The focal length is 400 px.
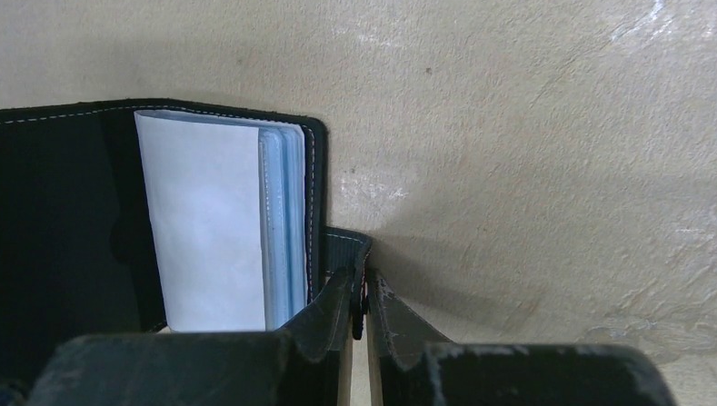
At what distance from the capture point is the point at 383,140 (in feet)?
0.430

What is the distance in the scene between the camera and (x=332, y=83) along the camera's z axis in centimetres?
13.2

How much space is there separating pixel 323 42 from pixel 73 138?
0.088 metres

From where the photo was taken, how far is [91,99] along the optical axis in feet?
0.582

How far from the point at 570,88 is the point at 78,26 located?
7.42 inches

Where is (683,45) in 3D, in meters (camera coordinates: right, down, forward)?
(0.079, -0.038, 0.094)

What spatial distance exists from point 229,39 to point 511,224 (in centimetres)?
11.5

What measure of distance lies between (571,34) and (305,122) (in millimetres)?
83

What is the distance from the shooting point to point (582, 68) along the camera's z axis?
0.103 m

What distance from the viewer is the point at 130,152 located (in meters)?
0.150

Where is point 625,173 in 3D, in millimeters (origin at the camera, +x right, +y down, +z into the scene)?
(74, -8, 107)

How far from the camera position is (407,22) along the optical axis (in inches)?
4.58

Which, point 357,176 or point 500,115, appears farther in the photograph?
point 357,176

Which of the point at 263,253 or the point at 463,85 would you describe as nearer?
the point at 463,85

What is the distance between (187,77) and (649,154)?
156 mm

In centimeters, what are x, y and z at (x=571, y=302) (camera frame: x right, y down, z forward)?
(6.9, 3.2, 12.5)

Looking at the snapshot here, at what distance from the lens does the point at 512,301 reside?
0.436ft

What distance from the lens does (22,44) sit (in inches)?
7.18

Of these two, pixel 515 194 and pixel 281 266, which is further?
pixel 281 266

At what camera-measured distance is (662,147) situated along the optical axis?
0.102 metres

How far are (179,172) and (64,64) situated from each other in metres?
0.085
